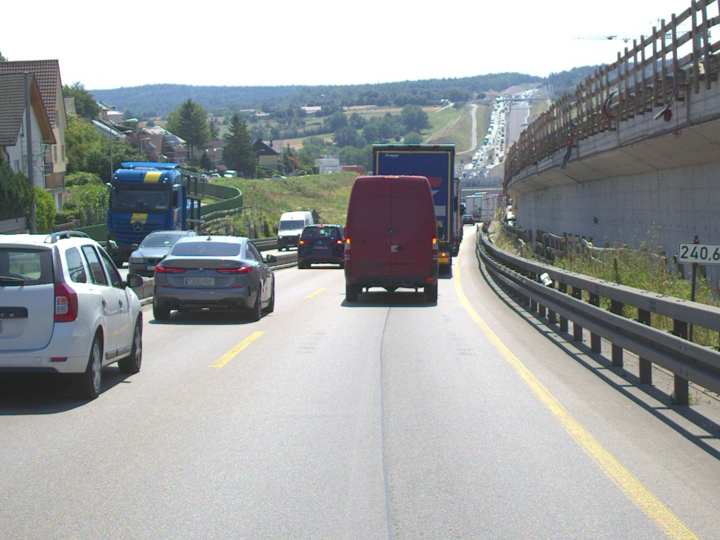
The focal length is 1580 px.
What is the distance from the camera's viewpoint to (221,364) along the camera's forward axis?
18530 mm

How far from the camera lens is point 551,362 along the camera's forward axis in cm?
1888

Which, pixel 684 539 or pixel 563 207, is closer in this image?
pixel 684 539

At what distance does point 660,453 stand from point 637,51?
93.2 feet

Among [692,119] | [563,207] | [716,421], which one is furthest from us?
[563,207]

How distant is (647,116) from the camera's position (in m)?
37.7

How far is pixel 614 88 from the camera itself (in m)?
43.3

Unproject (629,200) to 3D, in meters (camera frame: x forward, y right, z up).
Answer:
(49.76, 8.50, 2.19)

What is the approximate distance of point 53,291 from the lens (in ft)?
43.7

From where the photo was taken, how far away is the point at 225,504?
356 inches

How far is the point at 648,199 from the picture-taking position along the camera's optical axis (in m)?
45.4

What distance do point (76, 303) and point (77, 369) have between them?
21.7 inches

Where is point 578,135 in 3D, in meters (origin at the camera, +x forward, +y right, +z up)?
(53.36, 7.42, 4.53)

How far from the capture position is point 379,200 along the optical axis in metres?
32.1

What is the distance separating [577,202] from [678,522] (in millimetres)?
62868

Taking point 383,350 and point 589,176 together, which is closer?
point 383,350

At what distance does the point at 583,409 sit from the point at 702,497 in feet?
15.0

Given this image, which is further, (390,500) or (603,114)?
(603,114)

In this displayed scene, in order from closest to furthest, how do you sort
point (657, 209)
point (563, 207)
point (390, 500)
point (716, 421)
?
1. point (390, 500)
2. point (716, 421)
3. point (657, 209)
4. point (563, 207)

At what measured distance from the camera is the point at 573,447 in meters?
11.6

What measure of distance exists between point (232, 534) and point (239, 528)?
0.46 ft

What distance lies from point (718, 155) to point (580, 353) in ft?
46.0

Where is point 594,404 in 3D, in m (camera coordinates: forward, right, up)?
(14.63, 2.18, -1.24)
